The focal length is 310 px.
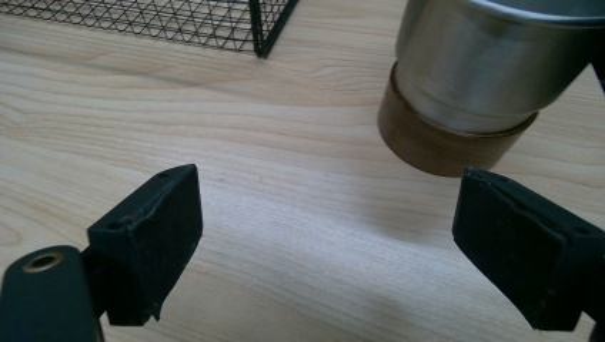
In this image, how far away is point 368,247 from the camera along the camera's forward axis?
0.444 feet

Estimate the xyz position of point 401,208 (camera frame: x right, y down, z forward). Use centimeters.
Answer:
(4.7, 1.7, 14.6)

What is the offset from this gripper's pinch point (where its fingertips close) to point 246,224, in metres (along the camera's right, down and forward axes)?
(-0.034, 0.016, 0.028)

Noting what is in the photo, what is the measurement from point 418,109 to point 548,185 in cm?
8.2

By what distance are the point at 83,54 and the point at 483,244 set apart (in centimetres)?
25.8

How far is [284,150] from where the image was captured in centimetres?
16.5

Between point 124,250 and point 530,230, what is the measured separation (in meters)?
0.082

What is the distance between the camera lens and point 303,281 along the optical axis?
0.416 feet

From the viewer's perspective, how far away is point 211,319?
11.8 centimetres

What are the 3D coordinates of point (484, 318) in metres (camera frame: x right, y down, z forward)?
(0.071, 0.057, 0.119)

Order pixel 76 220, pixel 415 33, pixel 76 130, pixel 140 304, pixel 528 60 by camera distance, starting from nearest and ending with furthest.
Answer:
pixel 140 304 < pixel 528 60 < pixel 415 33 < pixel 76 220 < pixel 76 130

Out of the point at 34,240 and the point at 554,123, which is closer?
the point at 34,240

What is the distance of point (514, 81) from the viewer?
10.6 cm

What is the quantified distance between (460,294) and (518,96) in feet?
0.260

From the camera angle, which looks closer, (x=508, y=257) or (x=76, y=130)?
(x=508, y=257)

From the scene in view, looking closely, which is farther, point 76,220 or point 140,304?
point 76,220

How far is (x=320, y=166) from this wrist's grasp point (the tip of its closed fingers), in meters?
0.049

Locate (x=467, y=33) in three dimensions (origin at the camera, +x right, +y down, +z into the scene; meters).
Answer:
(0.054, -0.045, 0.100)

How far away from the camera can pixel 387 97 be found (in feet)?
0.514

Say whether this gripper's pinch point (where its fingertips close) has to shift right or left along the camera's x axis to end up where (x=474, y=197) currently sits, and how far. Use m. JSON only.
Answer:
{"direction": "right", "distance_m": 0.037}

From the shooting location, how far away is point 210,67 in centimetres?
20.5

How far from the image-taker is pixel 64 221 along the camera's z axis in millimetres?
141

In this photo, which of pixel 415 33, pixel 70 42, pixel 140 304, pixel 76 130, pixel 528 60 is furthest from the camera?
pixel 70 42

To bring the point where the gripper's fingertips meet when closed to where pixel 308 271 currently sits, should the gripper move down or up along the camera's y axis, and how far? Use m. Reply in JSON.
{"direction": "down", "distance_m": 0.033}

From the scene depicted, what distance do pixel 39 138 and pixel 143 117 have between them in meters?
0.055

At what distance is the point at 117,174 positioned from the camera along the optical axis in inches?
6.13

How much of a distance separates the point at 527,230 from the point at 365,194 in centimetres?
8.6
